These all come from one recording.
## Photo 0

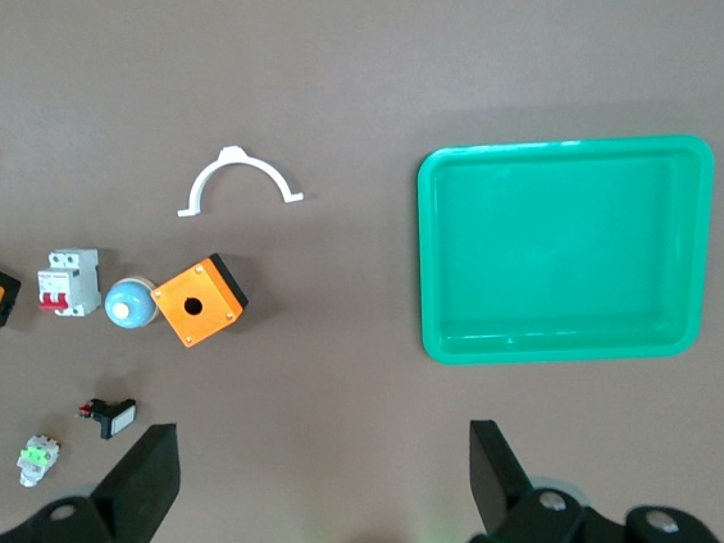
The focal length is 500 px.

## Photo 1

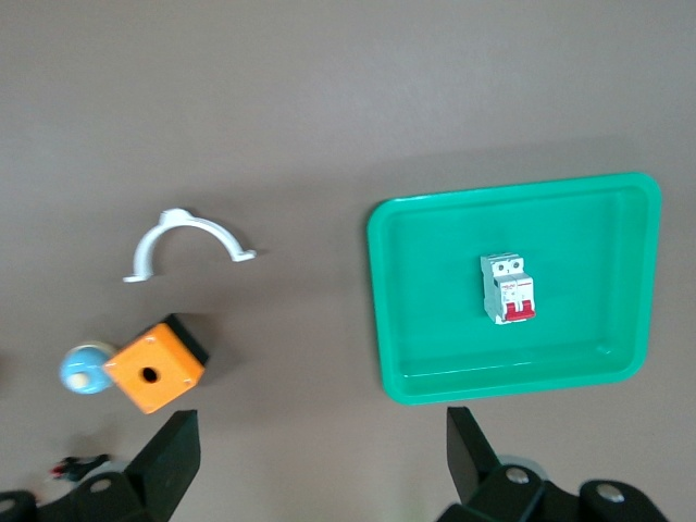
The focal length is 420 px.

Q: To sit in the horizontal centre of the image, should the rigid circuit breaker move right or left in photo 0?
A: Right
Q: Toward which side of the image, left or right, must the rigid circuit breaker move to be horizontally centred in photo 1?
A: Left
